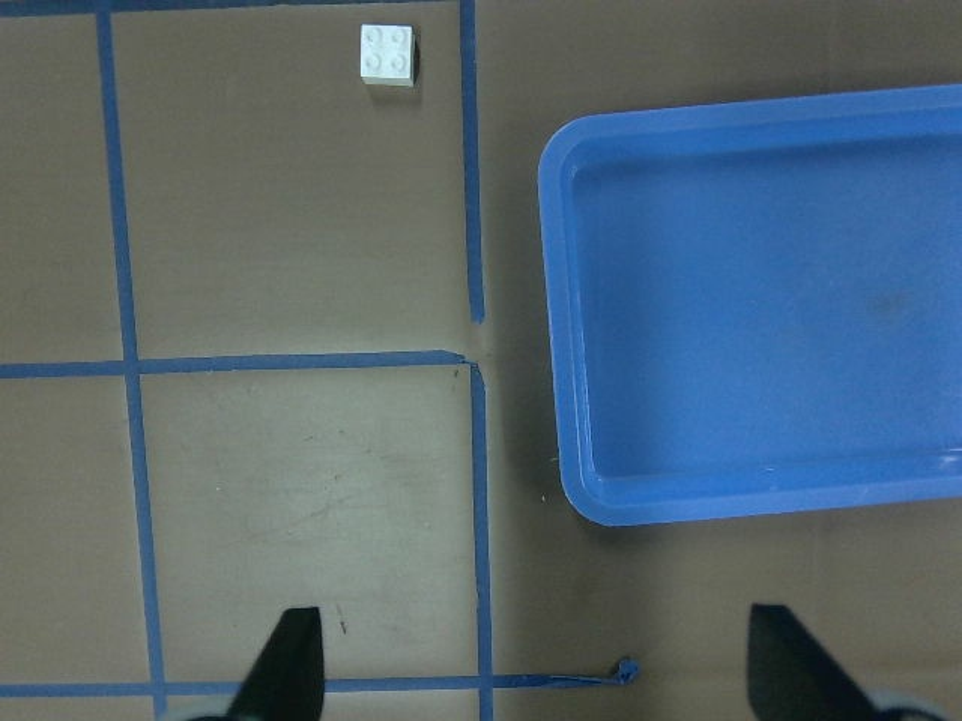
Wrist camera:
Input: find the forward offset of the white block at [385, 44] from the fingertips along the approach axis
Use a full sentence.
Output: Along the gripper's pointing direction, the white block at [385, 44] lies ahead of the fingertips by 313 millimeters.
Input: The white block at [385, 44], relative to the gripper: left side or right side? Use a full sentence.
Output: For alignment with the white block at [385, 44], the direction of travel is left.
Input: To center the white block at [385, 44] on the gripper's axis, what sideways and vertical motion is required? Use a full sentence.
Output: The sideways and vertical offset from the gripper's axis to the white block at [385, 44] is 78 millimeters to the left and 228 millimeters up.
